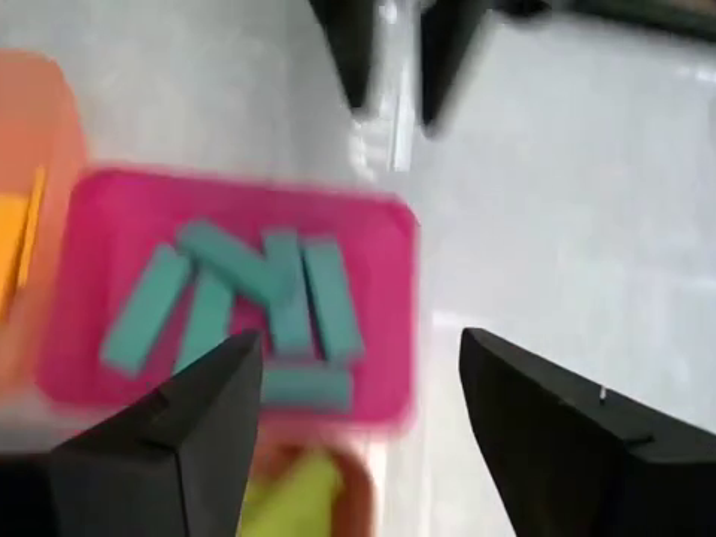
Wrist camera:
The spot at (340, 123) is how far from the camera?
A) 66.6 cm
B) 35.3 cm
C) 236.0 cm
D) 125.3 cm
B
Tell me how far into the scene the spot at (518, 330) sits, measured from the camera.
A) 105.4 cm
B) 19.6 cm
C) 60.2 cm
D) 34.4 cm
D
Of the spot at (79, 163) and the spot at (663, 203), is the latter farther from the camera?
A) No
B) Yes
B
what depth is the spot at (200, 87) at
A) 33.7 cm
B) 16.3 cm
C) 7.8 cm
A
